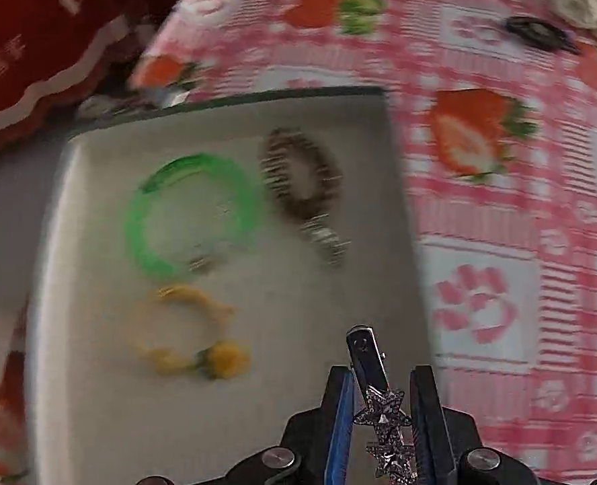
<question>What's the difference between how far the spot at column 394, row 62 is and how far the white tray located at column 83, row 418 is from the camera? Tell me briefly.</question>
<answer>8.7 cm.</answer>
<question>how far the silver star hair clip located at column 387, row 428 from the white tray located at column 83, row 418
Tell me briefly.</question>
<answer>roughly 18.0 cm</answer>
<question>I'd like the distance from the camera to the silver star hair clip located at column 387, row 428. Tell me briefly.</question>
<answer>Its depth is about 11.8 cm.</answer>
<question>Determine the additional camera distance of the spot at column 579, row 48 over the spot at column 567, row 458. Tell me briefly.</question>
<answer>12.6 cm.</answer>
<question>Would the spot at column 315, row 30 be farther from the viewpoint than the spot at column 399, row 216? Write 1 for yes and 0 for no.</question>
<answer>1</answer>
